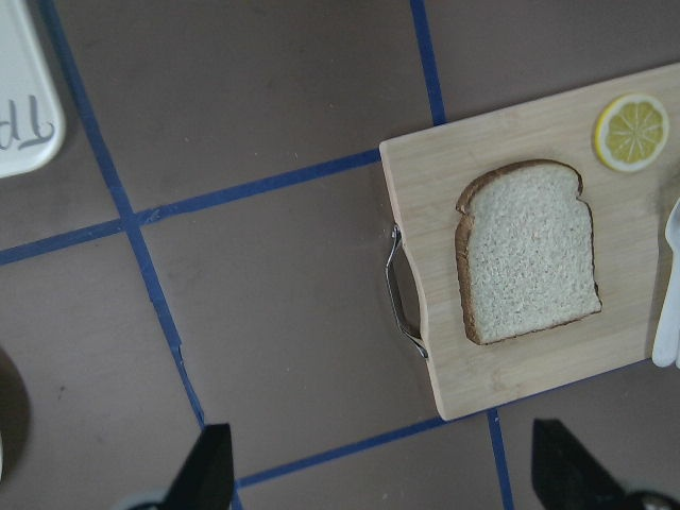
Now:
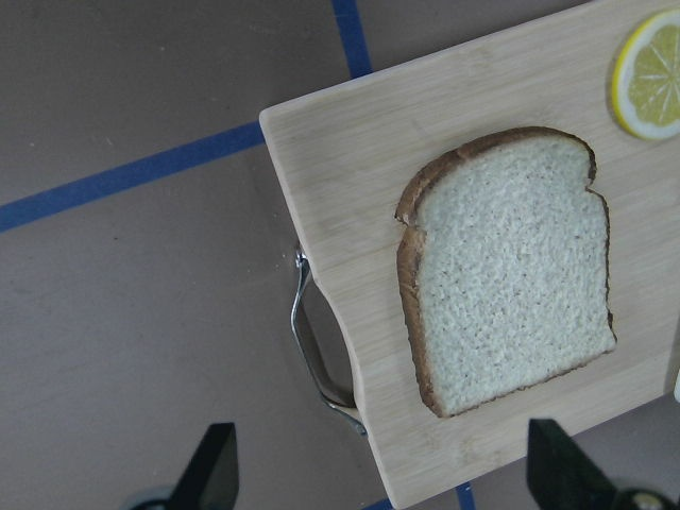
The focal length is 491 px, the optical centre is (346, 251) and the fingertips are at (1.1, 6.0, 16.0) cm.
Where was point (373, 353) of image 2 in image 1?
[436, 297]
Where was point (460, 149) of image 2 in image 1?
[497, 169]
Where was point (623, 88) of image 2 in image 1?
[602, 139]
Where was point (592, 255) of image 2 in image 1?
[582, 242]
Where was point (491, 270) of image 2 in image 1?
[515, 246]
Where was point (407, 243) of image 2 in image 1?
[462, 224]
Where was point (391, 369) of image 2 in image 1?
[447, 310]
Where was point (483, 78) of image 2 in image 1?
[513, 129]
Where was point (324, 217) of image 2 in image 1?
[413, 205]
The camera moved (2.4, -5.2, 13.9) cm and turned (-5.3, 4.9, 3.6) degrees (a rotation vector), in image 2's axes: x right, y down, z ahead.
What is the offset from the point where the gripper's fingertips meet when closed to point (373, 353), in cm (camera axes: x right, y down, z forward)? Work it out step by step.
In image 1: (436, 297)
Lens distortion: small
Corrected for the turn = (436, 297) rotated by (5.3, -4.9, -3.6) degrees = (394, 247)
Shift in y = 247 - 353 = -106 px
Pixels from centre = 247 - 251 = -4 px
Depth = (focal length · move down - pixels from centre · move ahead) / shift = (491 · (-5.2) - (-4) · 13.9) / (-106) = (-2553.2 - (-55.6)) / (-106) = -2497.6 / (-106) = 23.6 cm
Right of the camera = (x - centre x) · depth / focal length = (373 - 346) · 23.6 / 491 = 1.3 cm
Down from the camera = (y - centre y) · depth / focal length = (353 - 251) · 23.6 / 491 = 4.9 cm
From the fingertips = (right, down, depth) - fingertips = (1.3, 4.9, 23.6) - (1.1, 6.0, 16.0) = (0.2, -1.1, 7.6) cm
Between the fingers? no
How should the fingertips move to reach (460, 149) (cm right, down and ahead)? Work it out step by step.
In image 1: (497, 169)
Lens distortion: small
Corrected for the turn = (497, 169) rotated by (5.3, -4.9, -3.6) degrees = (448, 116)
Shift in y = 116 - 149 = -33 px
Pixels from centre = 116 - 251 = -135 px
Depth = (focal length · move down - pixels from centre · move ahead) / shift = (491 · (-5.2) - (-135) · 13.9) / (-33) = (-2553.2 - (-1876.5)) / (-33) = -676.7 / (-33) = 20.5 cm
Right of the camera = (x - centre x) · depth / focal length = (460 - 346) · 20.5 / 491 = 4.8 cm
Down from the camera = (y - centre y) · depth / focal length = (149 - 251) · 20.5 / 491 = -4.3 cm
From the fingertips = (right, down, depth) - fingertips = (4.8, -4.3, 20.5) - (1.1, 6.0, 16.0) = (3.7, -10.3, 4.5) cm
Between the fingers? no
